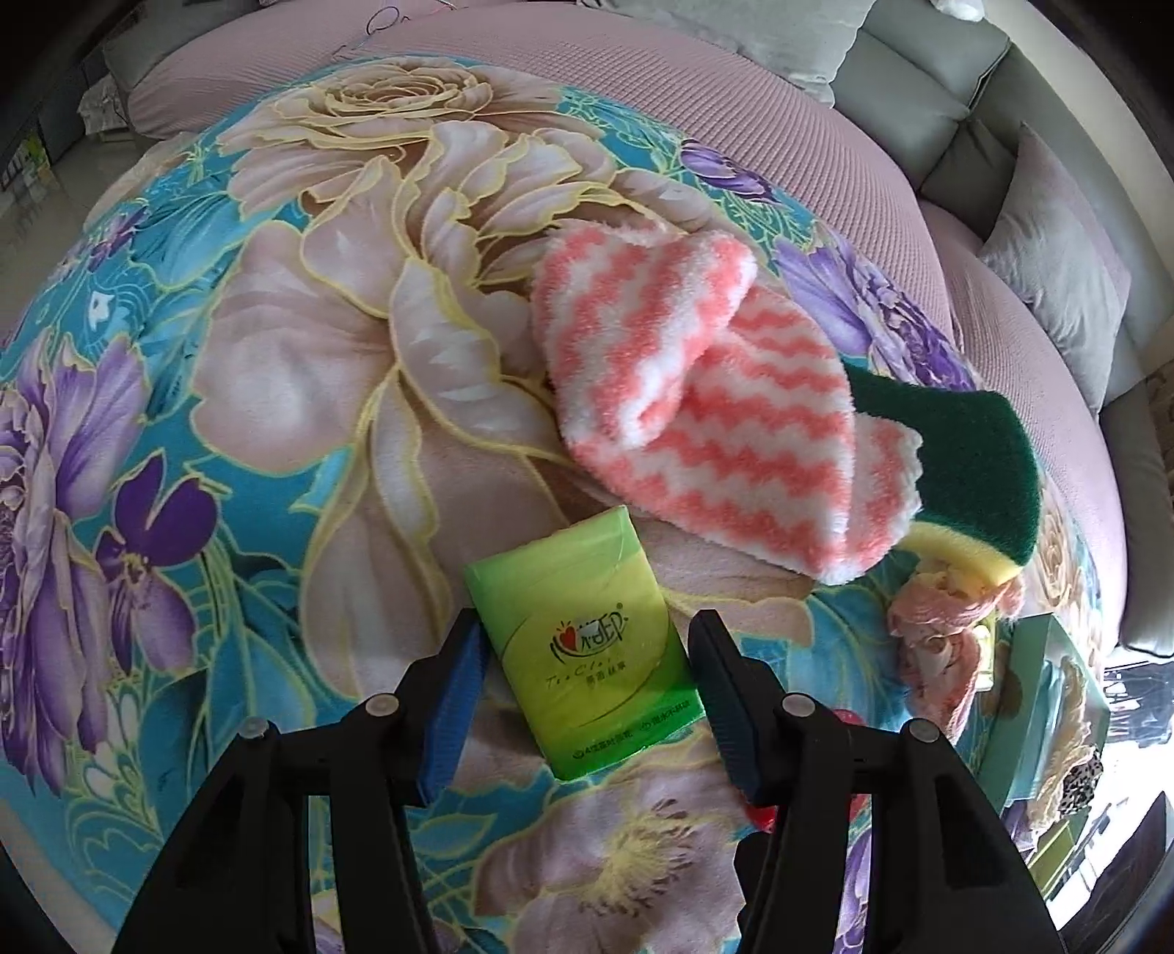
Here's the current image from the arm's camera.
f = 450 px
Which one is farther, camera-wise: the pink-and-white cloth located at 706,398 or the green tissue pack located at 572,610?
pink-and-white cloth
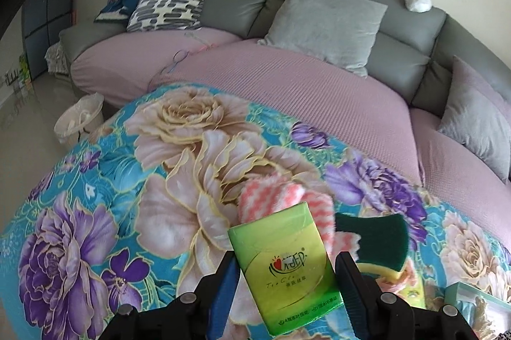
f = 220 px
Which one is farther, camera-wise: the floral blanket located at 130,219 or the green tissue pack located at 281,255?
floral blanket
